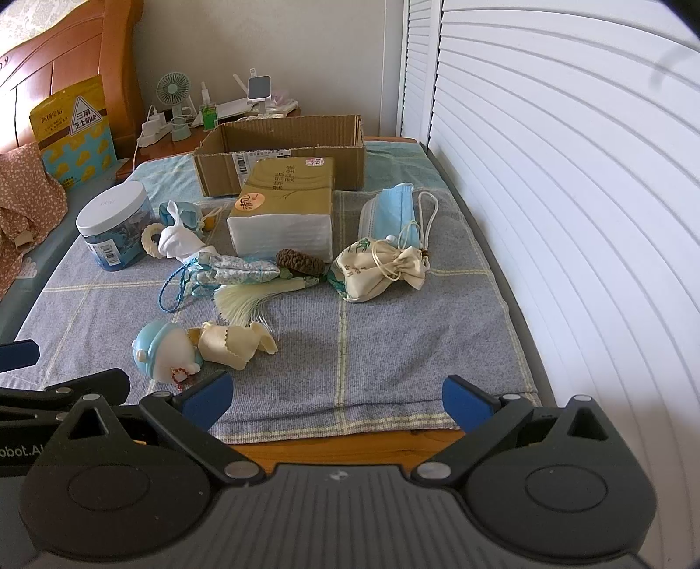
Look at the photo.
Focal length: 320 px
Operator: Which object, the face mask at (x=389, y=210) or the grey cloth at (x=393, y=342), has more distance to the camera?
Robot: the face mask
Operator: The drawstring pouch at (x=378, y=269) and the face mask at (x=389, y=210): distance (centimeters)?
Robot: 8.7 cm
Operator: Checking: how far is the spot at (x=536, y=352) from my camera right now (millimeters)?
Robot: 251 mm
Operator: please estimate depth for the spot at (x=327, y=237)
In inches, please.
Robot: 11.4 in
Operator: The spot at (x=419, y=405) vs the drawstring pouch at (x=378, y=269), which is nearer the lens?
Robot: the spot at (x=419, y=405)
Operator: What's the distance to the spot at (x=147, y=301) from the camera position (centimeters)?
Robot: 29.0 cm
